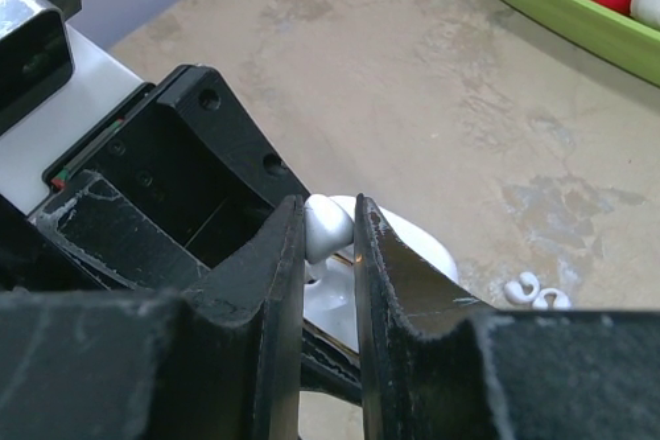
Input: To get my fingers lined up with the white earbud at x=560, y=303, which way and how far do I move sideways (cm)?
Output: Right: 1.6 centimetres
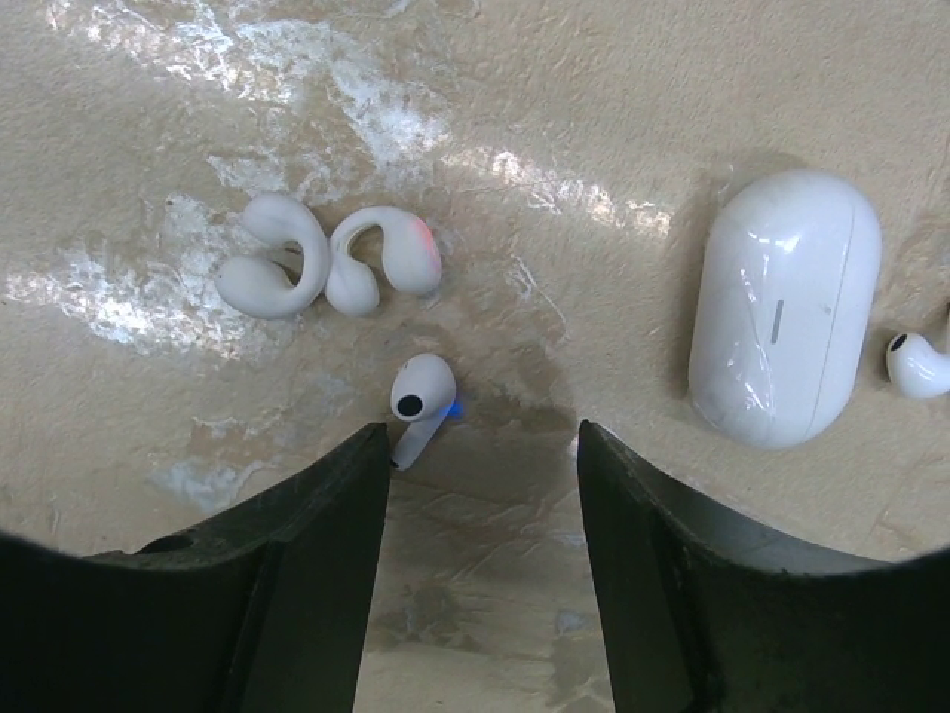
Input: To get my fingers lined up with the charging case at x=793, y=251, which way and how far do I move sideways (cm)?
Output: Right: 6.9 centimetres
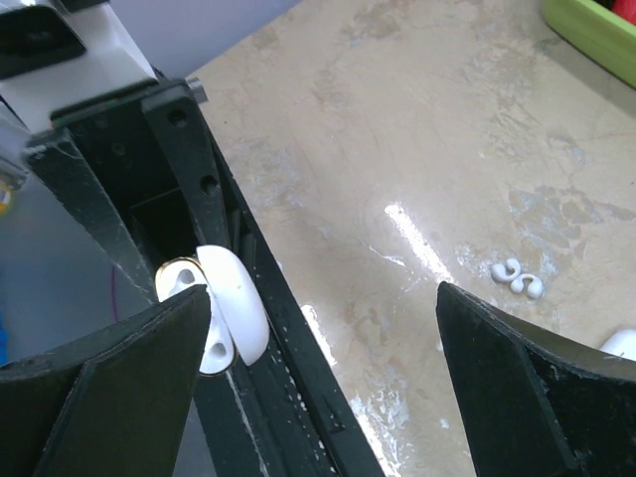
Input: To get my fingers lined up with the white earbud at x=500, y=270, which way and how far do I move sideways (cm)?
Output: Right: 17.2 centimetres
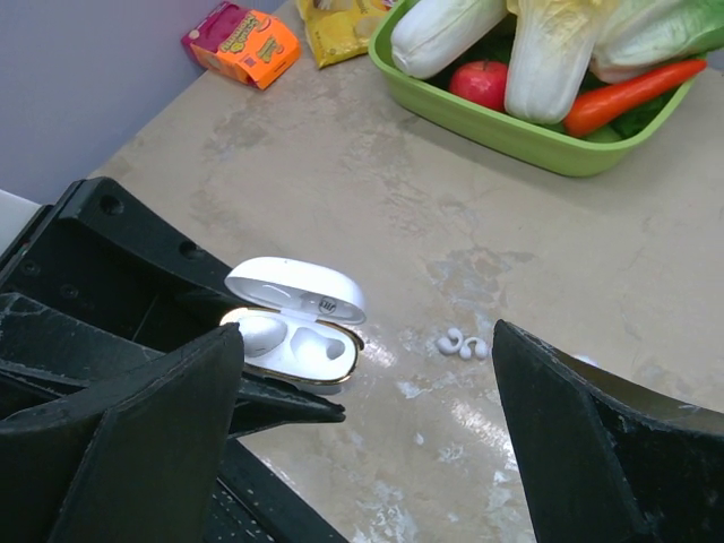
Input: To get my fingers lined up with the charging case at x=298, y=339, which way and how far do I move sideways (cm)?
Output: Left: 2.5 centimetres
